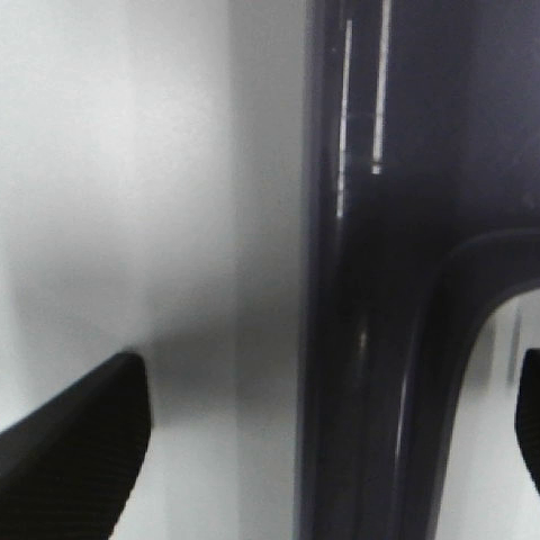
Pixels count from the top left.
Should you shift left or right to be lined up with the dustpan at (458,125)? That's right.
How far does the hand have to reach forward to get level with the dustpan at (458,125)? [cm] The dustpan at (458,125) is 1.2 cm ahead.
